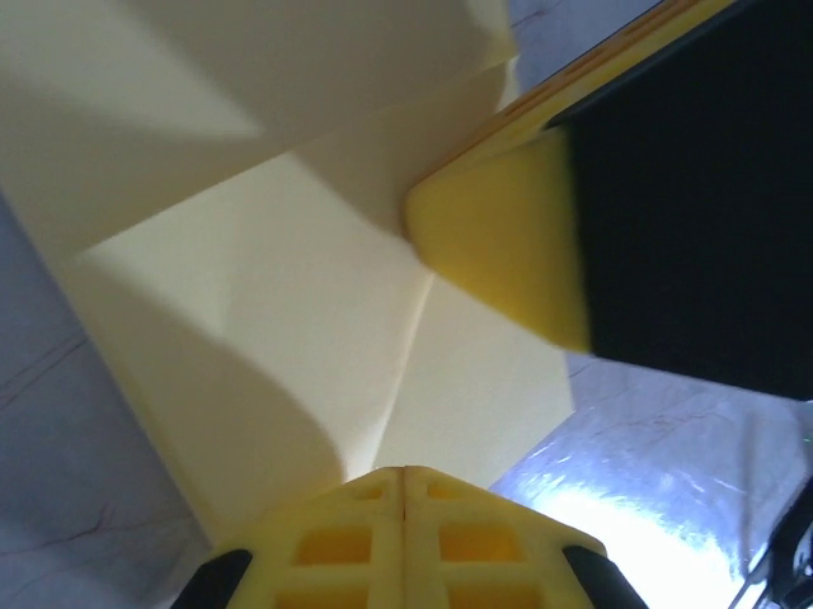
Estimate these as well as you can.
Q1. How far left/right, up/down and in/out from the fingertips is the paper at pixel x=292, y=317?
1: left 2.0 cm, up 3.2 cm and forward 1.1 cm 2: left 2.0 cm, down 3.2 cm and forward 1.1 cm
A1. 1

